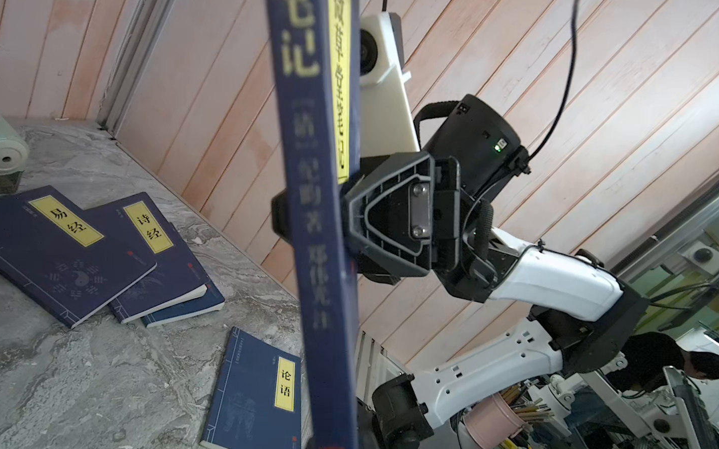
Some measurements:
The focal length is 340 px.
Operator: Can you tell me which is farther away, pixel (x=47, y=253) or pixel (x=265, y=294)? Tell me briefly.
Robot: Comparing how far pixel (x=47, y=253) and pixel (x=265, y=294) are from the camera, the farther is pixel (x=265, y=294).
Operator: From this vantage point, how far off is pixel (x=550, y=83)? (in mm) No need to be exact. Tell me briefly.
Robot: The distance from the camera to pixel (x=550, y=83) is 662 millimeters.
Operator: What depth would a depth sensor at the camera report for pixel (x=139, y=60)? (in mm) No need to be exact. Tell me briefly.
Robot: Pixel (x=139, y=60) appears at a camera distance of 677 millimeters.
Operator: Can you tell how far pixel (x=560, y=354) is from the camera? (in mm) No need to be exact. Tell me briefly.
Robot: From the lens, pixel (x=560, y=354) is about 442 millimeters away.
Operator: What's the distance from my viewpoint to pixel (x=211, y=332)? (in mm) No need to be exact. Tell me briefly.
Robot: The z-distance from the camera to pixel (x=211, y=332) is 489 millimeters.
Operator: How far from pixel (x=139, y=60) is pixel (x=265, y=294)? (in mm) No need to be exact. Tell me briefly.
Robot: The distance of pixel (x=265, y=294) from pixel (x=139, y=60) is about 504 millimeters.
